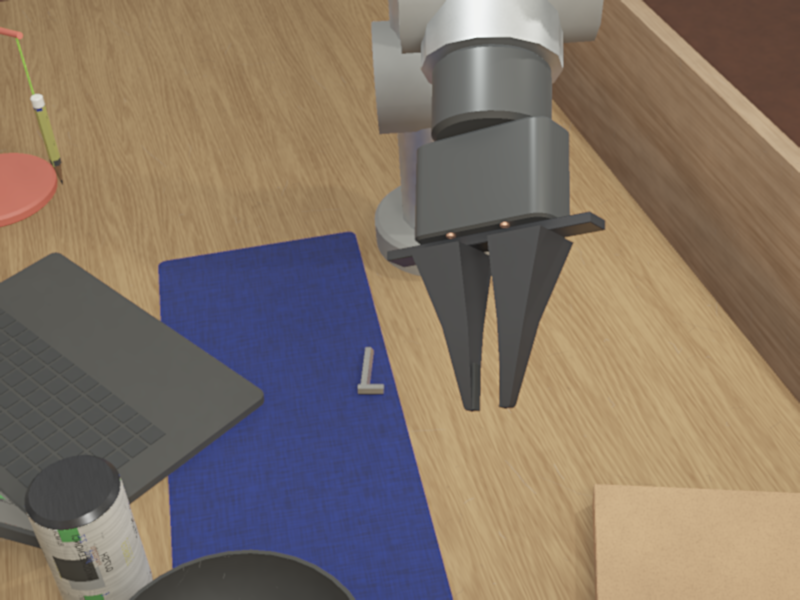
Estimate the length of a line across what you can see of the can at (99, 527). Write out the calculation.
Physical size ≈ 6.4 cm
Edges: (41, 546), (133, 517)
Size in pixels = √((133 − 41)² + (546 − 517)²) = 96 px
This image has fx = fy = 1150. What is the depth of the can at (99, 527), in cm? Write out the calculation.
Distance from the camera = focal length × physical size ÷ size in pixels = 1150 × 6.4 ÷ 96 = 76.7 cm
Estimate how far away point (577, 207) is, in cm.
120.5
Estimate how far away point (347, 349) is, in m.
1.06
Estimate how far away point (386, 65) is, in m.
1.00
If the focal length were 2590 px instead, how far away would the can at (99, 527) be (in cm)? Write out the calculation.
Distance from the camera = focal length × physical size ÷ size in pixels = 2590 × 6.4 ÷ 96 = 172.7 cm
